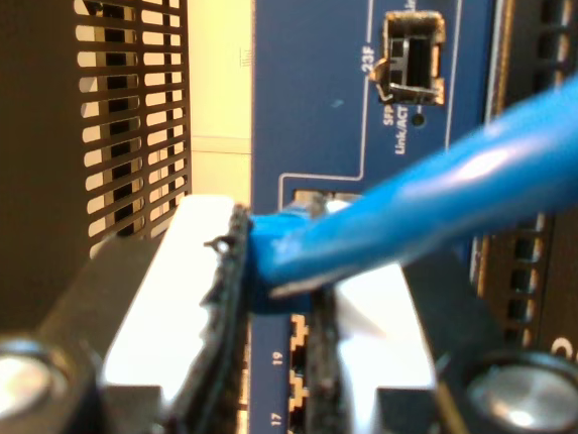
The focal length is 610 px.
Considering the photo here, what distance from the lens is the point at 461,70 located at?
109 mm

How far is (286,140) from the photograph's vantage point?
11.9 centimetres

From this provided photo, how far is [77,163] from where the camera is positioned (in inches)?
13.75

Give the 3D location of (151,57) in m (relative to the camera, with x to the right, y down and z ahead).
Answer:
(-0.098, -0.114, 0.442)

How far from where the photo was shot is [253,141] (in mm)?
121

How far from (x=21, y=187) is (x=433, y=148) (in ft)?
0.796

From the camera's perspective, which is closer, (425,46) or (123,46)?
(425,46)

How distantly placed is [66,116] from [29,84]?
0.115 feet

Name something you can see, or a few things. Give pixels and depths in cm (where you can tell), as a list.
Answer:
- blue network switch (340, 97): 11.5 cm
- cable (441, 194)

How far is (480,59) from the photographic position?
10.8 cm

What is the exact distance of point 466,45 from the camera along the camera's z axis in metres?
0.108

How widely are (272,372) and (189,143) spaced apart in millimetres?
419

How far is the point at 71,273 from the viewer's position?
0.349m

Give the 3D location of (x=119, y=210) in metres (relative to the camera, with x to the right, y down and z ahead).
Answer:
(-0.111, -0.004, 0.404)

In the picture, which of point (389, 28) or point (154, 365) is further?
point (389, 28)

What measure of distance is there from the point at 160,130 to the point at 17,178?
17.8 cm

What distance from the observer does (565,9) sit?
0.096m

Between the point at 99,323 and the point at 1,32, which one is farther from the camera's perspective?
the point at 1,32
